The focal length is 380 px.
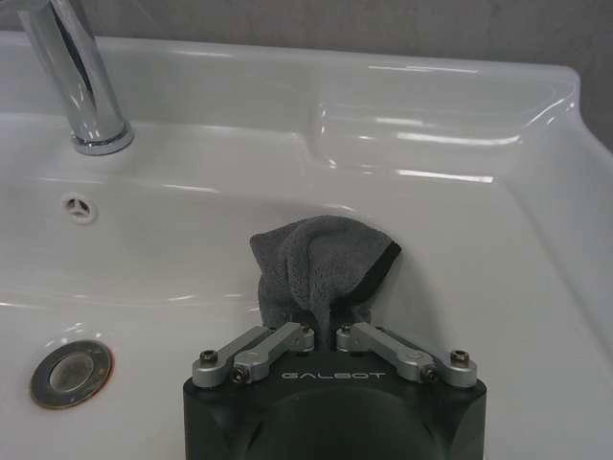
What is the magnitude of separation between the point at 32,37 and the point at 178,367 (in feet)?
0.85

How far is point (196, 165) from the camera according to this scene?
1.024 ft

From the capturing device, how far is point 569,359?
210mm

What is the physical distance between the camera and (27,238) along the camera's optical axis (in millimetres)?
314

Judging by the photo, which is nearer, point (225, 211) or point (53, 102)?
point (225, 211)

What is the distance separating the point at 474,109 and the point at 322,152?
13.5 centimetres

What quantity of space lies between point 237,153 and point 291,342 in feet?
0.71

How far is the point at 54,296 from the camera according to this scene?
0.34 meters

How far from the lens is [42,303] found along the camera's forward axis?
33.4 cm

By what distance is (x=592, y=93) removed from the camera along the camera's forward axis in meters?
0.34

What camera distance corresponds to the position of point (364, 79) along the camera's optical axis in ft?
1.04

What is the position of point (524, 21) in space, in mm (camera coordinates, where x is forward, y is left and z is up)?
(307, -187, 176)

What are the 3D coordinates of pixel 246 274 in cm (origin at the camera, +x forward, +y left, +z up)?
(30.9, 4.4, -3.5)

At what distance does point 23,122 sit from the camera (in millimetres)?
346

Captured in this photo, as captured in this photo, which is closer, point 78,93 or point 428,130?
point 78,93

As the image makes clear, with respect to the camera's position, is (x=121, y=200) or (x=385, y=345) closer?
(x=385, y=345)

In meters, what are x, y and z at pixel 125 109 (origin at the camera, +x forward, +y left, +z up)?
(0.347, 0.163, 0.115)

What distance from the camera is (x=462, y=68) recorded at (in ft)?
1.02

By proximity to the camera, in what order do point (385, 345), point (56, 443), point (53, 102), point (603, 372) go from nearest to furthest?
1. point (385, 345)
2. point (603, 372)
3. point (56, 443)
4. point (53, 102)

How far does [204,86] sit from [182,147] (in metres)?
0.06

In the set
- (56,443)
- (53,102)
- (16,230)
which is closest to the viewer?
(56,443)

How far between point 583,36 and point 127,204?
40.4cm

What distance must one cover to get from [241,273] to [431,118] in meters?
0.21
